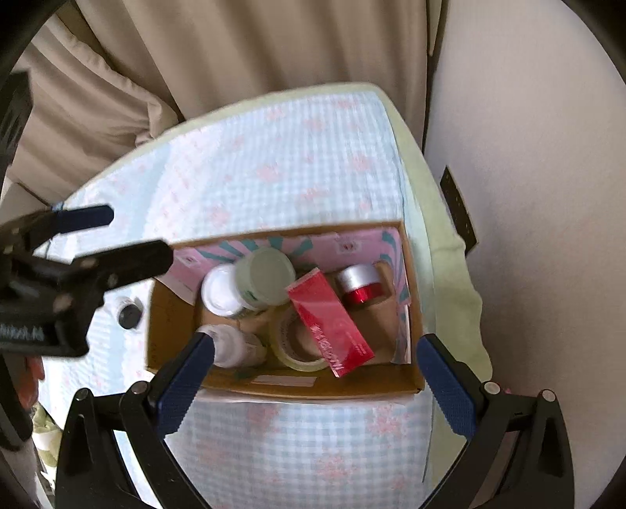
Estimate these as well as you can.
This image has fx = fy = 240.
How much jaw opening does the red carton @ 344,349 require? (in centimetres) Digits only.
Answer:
3.5
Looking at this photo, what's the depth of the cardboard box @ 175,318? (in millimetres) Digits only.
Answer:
281
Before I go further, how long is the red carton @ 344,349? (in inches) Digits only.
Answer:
3.6
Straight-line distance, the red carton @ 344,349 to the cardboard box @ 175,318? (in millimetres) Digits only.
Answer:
231
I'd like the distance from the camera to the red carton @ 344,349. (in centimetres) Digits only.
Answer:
19.2
